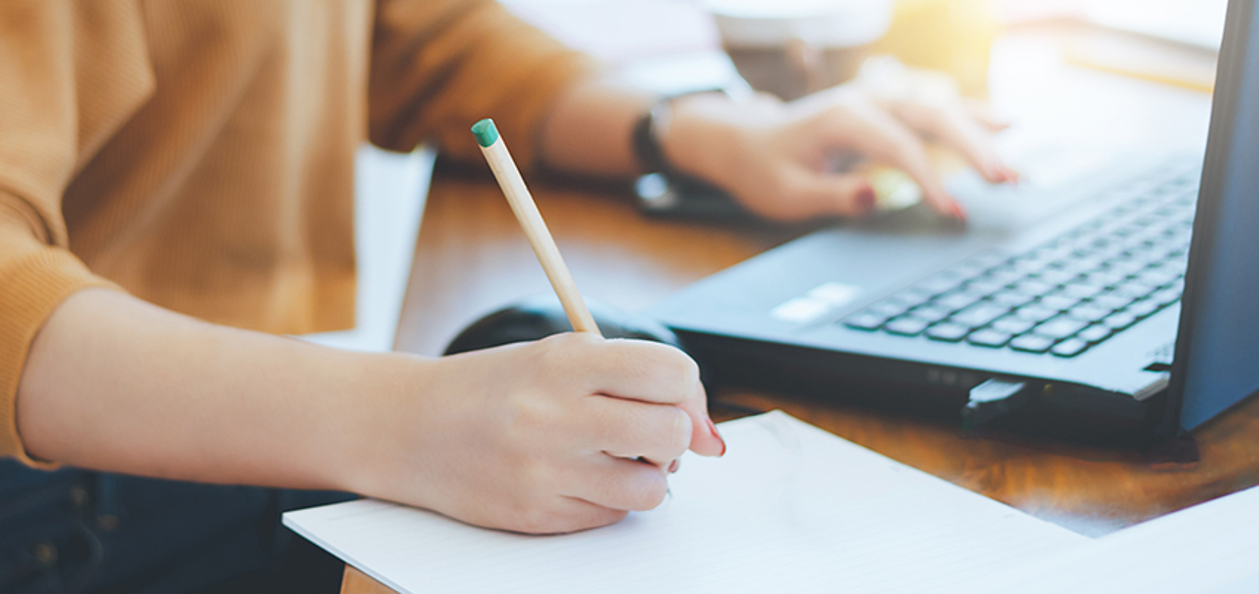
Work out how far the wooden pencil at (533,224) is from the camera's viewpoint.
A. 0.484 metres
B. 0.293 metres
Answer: A
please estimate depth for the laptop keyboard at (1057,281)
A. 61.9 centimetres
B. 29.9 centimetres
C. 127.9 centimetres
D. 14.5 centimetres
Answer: A
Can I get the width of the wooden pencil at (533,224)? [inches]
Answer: 0.3 inches
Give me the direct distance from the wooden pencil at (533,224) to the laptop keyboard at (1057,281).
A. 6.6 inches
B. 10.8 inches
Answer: B
